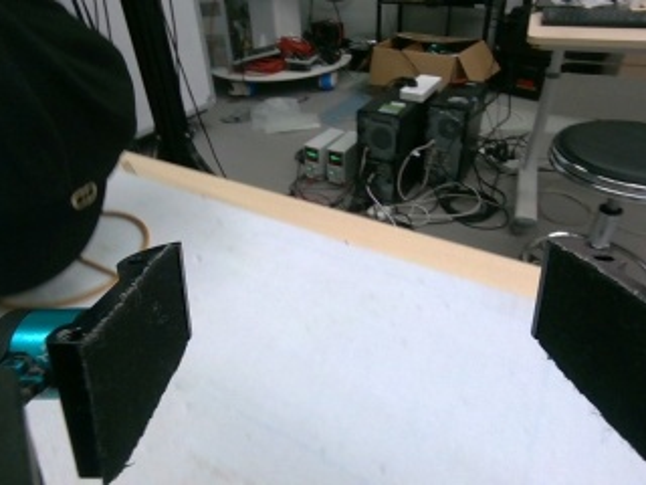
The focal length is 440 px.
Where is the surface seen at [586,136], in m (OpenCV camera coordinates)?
(0.584, -0.236, 0.979)

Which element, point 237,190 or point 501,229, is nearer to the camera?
point 237,190

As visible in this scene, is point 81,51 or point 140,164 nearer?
point 81,51

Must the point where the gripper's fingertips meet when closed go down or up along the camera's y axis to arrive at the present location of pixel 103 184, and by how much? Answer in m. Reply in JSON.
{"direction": "up", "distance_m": 0.055}

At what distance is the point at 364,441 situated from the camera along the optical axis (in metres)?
0.28

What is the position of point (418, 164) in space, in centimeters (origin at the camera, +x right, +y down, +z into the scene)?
(36.8, -30.0, 169.9)

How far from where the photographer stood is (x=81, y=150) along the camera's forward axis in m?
0.33

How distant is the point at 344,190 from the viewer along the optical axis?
1.81 metres

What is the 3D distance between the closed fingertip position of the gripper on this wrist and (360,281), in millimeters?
290

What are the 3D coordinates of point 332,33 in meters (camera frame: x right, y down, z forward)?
(0.062, -1.468, 3.070)

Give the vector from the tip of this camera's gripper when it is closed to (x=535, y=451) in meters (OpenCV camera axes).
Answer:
(0.123, 0.121, 0.157)

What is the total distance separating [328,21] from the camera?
3131mm

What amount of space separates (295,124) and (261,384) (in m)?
2.25

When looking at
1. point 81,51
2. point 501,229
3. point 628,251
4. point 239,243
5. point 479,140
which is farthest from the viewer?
point 479,140

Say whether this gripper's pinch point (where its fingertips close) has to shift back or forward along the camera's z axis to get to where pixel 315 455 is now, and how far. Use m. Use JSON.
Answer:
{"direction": "forward", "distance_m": 0.160}

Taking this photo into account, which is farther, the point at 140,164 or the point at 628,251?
the point at 628,251

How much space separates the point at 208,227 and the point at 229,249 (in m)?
0.05

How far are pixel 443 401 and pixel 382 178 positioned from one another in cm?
140.5

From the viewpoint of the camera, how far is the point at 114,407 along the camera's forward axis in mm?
68

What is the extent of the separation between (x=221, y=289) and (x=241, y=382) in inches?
4.14

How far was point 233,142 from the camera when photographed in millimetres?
2295

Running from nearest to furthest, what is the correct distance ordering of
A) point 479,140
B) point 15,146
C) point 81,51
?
point 15,146 < point 81,51 < point 479,140

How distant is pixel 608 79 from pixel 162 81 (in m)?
1.56

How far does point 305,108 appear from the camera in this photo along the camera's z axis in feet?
8.71

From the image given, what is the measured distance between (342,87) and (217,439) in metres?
2.89

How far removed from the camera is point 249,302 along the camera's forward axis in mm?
384

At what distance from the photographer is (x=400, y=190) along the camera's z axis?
65.68 inches
